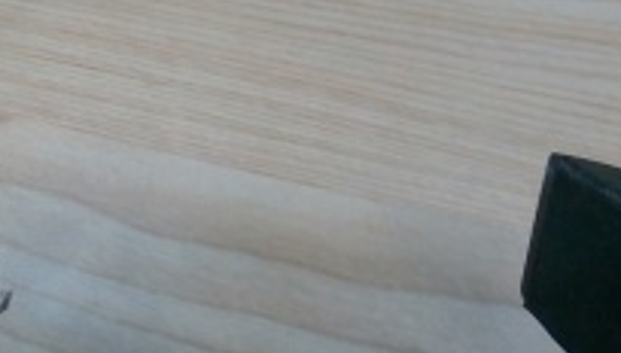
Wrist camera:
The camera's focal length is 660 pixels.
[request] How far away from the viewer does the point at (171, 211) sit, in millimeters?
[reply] 129 millimeters.
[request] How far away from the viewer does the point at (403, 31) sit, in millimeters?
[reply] 168 millimeters.
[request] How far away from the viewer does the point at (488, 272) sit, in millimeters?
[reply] 132 millimeters.
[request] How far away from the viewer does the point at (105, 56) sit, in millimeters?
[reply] 151 millimeters.
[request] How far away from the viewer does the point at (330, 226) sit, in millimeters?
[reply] 133 millimeters.
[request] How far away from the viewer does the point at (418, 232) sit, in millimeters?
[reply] 135 millimeters.
